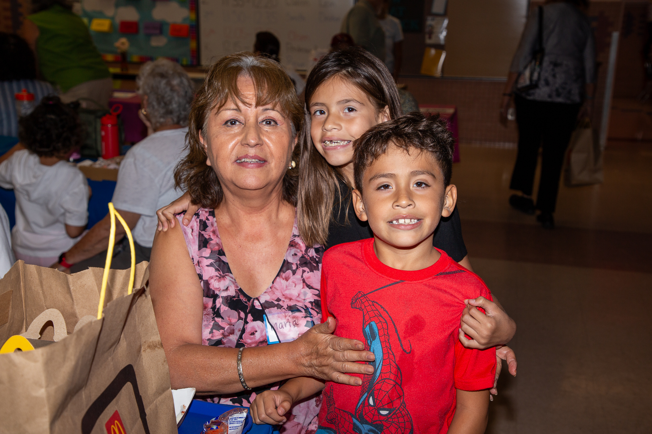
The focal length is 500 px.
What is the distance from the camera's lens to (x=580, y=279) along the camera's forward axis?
368cm

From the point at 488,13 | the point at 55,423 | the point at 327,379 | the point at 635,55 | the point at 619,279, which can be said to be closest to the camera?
the point at 55,423

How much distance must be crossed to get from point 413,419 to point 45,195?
7.93ft

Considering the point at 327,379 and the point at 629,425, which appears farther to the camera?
the point at 629,425

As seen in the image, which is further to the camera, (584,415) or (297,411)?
(584,415)

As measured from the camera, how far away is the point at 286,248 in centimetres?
149

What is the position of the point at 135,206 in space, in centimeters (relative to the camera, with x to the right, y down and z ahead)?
(-94, -5, 244)

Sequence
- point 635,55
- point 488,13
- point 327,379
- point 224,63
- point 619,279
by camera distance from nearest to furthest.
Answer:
point 327,379, point 224,63, point 619,279, point 488,13, point 635,55

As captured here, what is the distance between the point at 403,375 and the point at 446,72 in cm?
780

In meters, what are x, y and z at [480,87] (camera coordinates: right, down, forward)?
(2.53, -2.13, 8.14)

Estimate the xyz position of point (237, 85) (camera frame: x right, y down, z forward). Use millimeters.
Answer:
(-242, -362, 1363)

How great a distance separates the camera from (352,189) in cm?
158

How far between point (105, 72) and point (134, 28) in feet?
13.7

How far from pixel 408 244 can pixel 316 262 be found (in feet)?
1.37

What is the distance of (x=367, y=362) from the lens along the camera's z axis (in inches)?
44.5

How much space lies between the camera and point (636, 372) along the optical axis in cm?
264

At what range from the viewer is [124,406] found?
0.84 metres

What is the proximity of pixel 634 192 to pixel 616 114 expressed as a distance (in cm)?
631

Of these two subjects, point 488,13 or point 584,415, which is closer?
point 584,415

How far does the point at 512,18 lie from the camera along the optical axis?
7.81m

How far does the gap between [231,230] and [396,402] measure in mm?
682

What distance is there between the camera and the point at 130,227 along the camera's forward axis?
2.51 meters

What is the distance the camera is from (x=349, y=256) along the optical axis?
127cm
